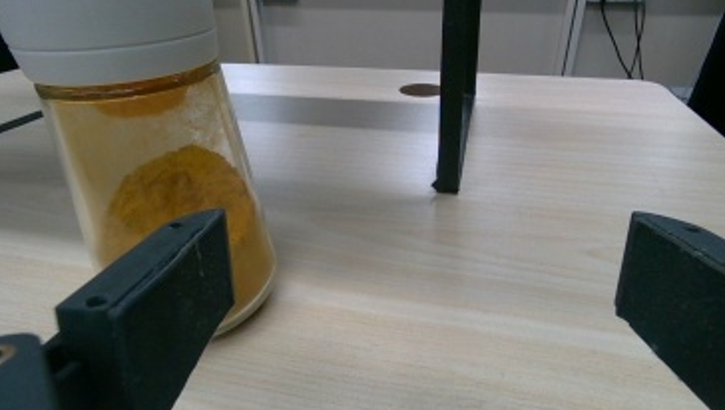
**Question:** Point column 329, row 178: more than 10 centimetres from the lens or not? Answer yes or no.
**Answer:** yes

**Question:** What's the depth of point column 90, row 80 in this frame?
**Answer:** 14.1 centimetres

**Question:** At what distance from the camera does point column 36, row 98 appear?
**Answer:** 52.9 centimetres

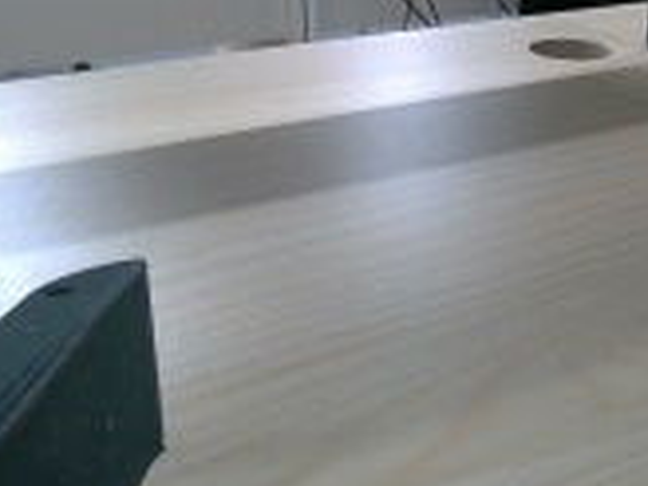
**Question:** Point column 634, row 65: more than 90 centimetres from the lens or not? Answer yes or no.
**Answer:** no

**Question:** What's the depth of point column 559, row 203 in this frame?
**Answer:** 33.3 centimetres

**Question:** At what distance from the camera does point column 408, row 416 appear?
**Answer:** 22.2 centimetres

